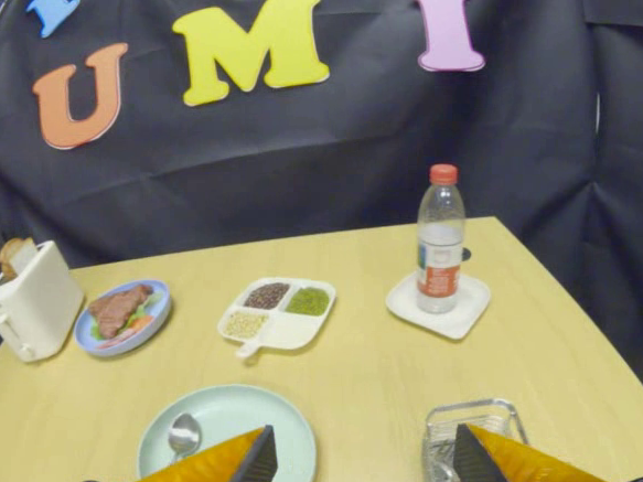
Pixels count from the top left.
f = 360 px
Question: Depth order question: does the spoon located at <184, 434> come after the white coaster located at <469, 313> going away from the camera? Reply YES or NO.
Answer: NO.

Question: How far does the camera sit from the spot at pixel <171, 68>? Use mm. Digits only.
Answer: 736

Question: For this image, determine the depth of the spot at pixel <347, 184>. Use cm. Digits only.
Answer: 89.4

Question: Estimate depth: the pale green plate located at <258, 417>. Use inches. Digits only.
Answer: 13.7

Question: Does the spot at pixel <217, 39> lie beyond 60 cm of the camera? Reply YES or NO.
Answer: YES.

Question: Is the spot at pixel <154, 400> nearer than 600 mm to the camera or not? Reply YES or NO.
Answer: YES.

